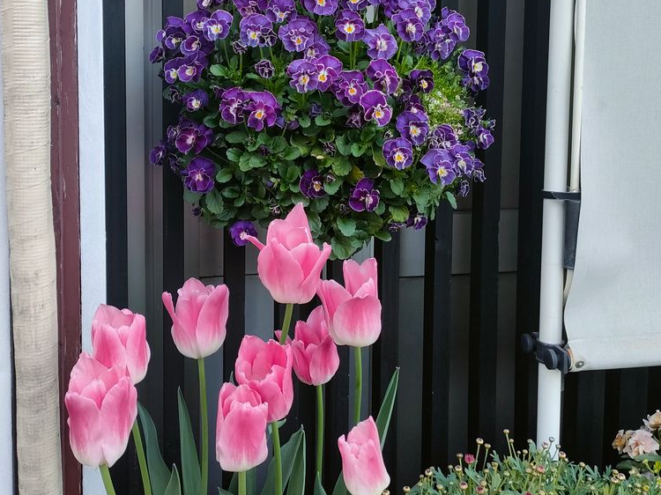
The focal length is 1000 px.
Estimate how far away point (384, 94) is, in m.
0.896
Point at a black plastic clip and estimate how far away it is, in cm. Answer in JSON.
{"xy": [568, 222], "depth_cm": 107.8}
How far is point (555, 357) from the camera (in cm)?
107.1
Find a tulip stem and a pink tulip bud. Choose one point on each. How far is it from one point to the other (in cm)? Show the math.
Tulip stem: at (203, 454), depth ≈ 84.2 cm
Pink tulip bud: at (99, 411), depth ≈ 68.5 cm
Offset across the image ≈ 9.8 cm
Depth offset = 84.2 - 68.5 = 15.7 cm
Distance = √(offset across the image² + depth offset²) = √(9.8² + 15.7²) = 18.5 cm
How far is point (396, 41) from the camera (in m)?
0.919
